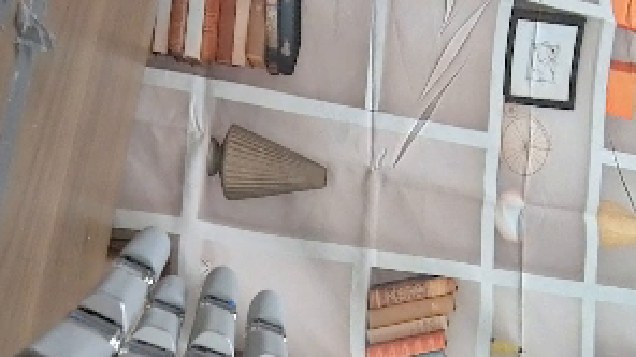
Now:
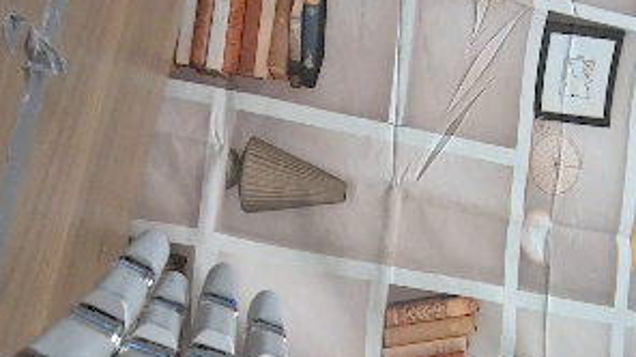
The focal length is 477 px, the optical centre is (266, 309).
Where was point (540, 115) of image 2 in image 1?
[509, 99]
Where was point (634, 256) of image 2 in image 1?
[601, 233]
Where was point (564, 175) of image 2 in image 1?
[533, 156]
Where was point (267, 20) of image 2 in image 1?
[243, 8]
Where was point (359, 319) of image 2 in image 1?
[343, 302]
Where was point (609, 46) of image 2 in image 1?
[571, 31]
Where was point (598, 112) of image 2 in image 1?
[563, 96]
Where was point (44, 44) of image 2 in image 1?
[33, 20]
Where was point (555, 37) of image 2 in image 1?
[521, 24]
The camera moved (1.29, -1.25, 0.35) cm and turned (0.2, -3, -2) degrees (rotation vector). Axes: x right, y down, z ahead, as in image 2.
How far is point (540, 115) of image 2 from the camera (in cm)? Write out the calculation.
In image 1: (509, 99)
Lens distortion: small, but non-square pixels can throw off triangulation
Estimated depth ≈ 56.9 cm
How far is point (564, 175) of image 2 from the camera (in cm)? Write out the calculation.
In image 1: (533, 156)
Lens distortion: small, but non-square pixels can throw off triangulation
Estimated depth ≈ 57.0 cm
